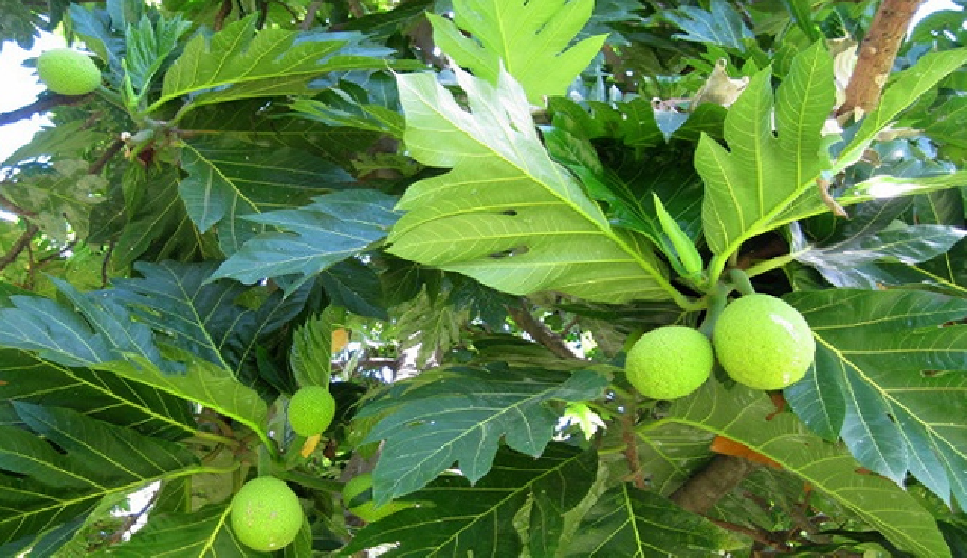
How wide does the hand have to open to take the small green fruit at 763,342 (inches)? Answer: 4.2 in
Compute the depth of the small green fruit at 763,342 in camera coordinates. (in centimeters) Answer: 152.3 cm
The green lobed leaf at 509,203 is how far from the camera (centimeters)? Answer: 159.3 cm
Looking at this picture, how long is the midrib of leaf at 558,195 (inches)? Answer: 15.8 in
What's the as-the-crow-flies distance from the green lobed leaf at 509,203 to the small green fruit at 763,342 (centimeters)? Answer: 31.1 cm
